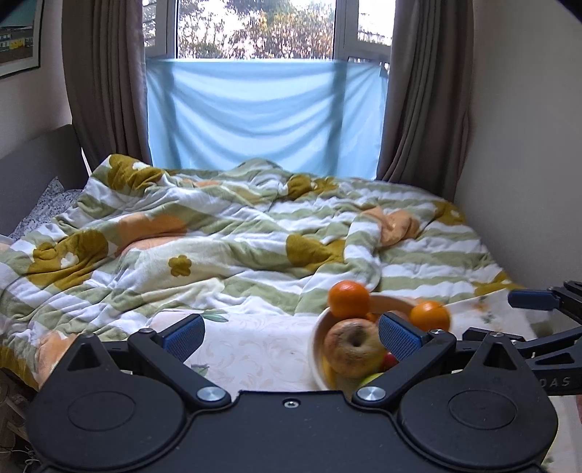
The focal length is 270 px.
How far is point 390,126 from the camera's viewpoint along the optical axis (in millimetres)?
1190

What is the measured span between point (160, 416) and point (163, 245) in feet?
2.463

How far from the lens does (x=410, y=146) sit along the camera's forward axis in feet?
3.945

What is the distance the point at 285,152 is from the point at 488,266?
3.689ft

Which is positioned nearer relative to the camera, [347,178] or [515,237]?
[515,237]

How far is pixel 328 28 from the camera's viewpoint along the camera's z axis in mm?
1021

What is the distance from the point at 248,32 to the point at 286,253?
46.06 inches

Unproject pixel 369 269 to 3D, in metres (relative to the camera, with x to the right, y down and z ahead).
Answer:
(0.194, 0.037, 0.665)

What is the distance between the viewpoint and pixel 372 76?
115.4 cm

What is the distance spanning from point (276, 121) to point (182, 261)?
3.177 feet

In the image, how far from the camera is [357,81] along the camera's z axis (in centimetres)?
117.2

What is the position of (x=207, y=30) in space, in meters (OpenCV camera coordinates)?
(-0.434, -1.155, 0.991)

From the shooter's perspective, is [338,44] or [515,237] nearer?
[515,237]

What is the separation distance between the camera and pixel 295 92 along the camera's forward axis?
3.967 feet

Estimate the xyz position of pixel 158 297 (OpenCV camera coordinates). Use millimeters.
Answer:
(-337, 111, 625)

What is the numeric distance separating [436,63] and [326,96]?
0.606 m

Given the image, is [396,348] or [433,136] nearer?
[396,348]

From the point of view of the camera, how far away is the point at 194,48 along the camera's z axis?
3.433ft

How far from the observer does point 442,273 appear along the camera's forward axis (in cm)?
73.2

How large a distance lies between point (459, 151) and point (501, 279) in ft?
2.600

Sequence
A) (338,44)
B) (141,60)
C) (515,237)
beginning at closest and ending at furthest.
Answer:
(515,237) → (141,60) → (338,44)

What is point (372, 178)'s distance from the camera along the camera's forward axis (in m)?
1.511

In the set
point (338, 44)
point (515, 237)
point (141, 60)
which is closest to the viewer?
point (515, 237)
